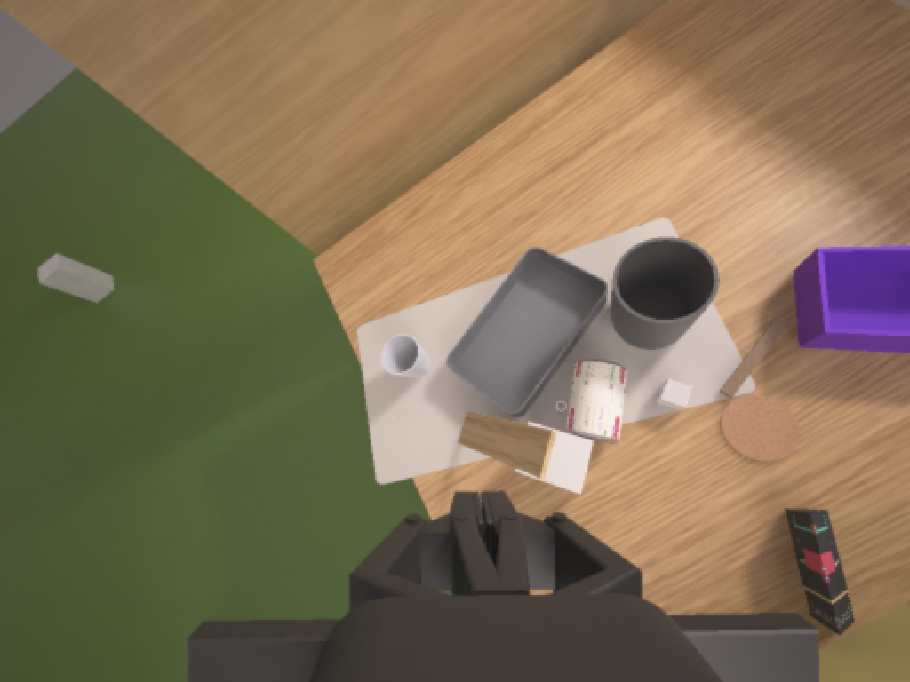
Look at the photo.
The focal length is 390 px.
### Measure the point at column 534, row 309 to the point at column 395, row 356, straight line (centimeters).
26.0 centimeters

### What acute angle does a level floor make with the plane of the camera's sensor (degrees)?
25°

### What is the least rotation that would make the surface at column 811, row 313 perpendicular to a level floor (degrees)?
0°

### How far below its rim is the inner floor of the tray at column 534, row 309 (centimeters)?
4.2 centimeters

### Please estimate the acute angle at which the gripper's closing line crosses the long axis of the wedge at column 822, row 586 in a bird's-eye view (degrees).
88°

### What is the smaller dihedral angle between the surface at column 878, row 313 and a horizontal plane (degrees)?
0°

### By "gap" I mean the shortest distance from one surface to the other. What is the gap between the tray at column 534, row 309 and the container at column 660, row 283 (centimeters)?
1.0 centimeters

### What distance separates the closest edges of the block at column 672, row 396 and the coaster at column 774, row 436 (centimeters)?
4.9 centimeters

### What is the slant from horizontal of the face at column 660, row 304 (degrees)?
0°

